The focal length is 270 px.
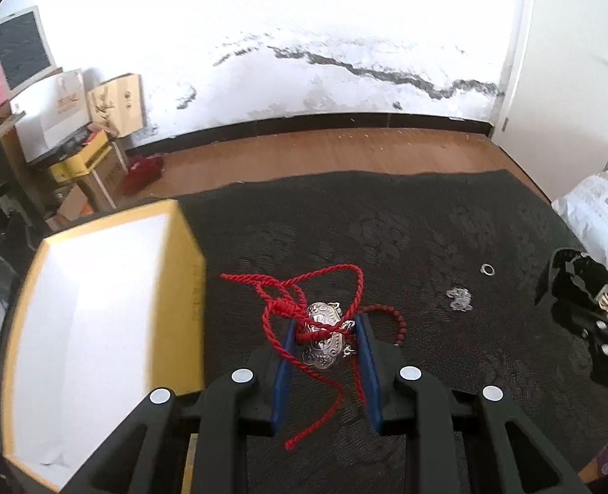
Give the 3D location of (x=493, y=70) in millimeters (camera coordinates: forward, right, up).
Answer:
(1166, 1197, 1168)

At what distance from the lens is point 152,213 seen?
0.901 feet

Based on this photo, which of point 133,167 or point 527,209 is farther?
point 133,167

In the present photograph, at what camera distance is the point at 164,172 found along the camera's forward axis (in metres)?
1.352

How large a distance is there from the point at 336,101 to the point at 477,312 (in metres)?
1.438

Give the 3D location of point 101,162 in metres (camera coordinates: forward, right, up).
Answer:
(1.019, -1.004, 0.417)

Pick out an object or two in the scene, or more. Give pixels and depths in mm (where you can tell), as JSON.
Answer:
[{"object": "yellow box", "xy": [98, 322]}, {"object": "silver pendant", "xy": [323, 343], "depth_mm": 113}]

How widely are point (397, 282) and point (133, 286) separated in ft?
1.058

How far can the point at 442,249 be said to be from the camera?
13.47 inches

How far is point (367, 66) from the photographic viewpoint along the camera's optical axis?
1.233m

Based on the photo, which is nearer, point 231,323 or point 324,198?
point 231,323

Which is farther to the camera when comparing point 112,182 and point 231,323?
point 112,182

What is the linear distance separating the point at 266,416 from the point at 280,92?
5.094 feet

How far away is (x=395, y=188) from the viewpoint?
431 millimetres

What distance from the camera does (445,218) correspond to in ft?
1.250

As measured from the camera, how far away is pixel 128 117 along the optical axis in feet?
3.702

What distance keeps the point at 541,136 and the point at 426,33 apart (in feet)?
2.927

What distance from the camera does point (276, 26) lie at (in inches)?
40.77
